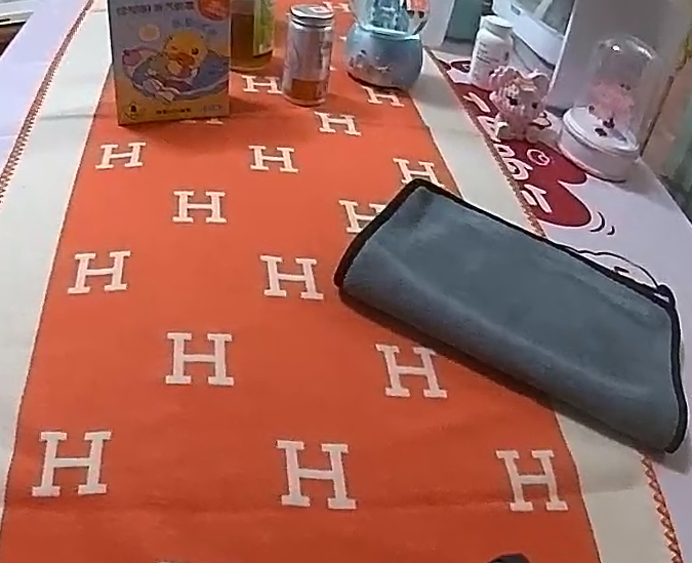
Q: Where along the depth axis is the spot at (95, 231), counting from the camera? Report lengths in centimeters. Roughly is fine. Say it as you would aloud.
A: fifty centimetres
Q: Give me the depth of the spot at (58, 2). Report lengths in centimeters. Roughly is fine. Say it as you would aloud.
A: ninety-three centimetres
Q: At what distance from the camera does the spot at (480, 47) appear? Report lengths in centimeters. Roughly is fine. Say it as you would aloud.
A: eighty-two centimetres
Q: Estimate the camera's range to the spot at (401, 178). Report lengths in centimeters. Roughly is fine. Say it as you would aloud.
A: sixty-four centimetres
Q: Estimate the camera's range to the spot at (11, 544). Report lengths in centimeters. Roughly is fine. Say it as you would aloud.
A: thirty centimetres
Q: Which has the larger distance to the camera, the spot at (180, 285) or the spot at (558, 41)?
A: the spot at (558, 41)
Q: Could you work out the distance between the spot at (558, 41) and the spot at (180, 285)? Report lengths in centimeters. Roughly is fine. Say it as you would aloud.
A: sixty-one centimetres
